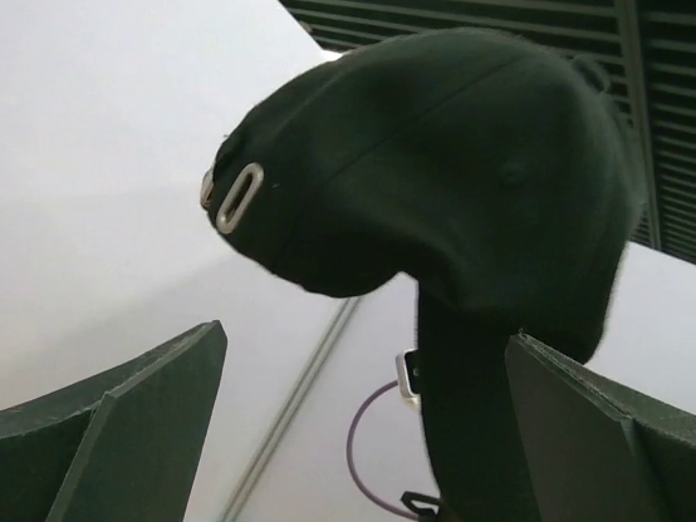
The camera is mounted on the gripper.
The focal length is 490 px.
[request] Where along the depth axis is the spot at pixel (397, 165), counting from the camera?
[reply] Approx. 14.4 centimetres
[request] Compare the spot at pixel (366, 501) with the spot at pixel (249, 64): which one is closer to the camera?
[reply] The spot at pixel (249, 64)
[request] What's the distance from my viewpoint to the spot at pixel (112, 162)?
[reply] Approx. 64.1 centimetres
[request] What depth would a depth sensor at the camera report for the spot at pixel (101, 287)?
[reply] Approx. 69.1 centimetres
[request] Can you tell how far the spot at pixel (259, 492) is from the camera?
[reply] Approx. 108.0 centimetres
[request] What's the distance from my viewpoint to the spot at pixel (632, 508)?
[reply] Approx. 7.4 centimetres
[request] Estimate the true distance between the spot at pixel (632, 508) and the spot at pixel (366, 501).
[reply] Approx. 96.8 centimetres
